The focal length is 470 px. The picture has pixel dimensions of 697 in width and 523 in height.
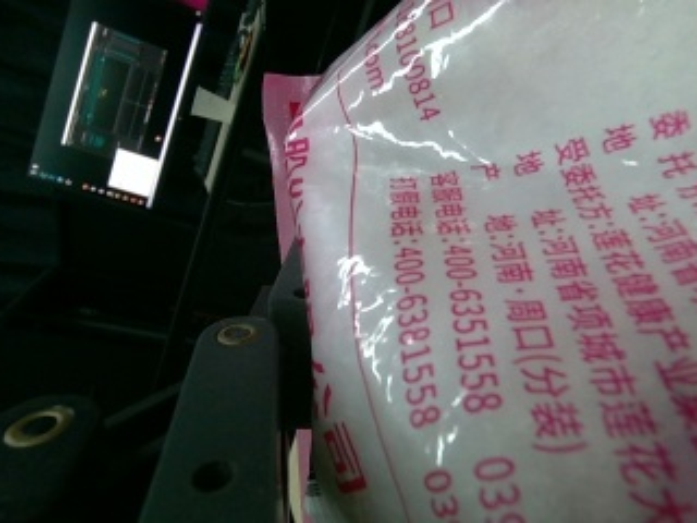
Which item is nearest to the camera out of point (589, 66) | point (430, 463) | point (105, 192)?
point (430, 463)

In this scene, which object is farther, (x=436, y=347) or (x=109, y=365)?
(x=109, y=365)

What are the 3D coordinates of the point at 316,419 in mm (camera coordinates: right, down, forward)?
(-5, 25, 77)

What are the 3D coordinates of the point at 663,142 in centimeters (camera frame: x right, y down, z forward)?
(5.5, -2.1, 7.9)

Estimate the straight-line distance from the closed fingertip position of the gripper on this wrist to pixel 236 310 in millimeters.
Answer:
1887

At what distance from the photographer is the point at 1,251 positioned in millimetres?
1773

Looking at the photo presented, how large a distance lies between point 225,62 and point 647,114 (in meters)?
1.46

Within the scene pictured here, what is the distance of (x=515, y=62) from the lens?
0.09 meters

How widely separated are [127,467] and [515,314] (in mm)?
58

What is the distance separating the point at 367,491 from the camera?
67 millimetres

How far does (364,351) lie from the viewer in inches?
2.87

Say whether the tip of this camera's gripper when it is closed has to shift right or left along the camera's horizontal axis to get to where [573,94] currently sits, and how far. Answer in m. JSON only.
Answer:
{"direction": "right", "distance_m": 0.024}

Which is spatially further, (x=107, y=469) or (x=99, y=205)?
(x=99, y=205)

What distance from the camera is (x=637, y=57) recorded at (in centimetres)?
8.0

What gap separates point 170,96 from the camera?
1454mm

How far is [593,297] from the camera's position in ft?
0.23

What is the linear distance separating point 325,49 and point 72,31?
77.8 centimetres

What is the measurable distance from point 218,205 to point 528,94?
3.650 feet

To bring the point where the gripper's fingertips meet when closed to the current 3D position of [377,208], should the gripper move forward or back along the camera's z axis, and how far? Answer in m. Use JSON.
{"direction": "back", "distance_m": 0.024}

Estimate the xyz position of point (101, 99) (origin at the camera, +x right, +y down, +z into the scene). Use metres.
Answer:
(-0.711, -0.470, 1.417)

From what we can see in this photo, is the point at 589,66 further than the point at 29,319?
No

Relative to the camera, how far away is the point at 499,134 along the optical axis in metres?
0.09

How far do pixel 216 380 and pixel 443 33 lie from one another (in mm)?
74

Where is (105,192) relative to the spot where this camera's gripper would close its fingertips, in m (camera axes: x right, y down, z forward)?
(-0.747, -0.215, 1.366)

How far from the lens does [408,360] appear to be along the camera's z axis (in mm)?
68

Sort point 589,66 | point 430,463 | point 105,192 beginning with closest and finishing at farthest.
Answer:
point 430,463 → point 589,66 → point 105,192
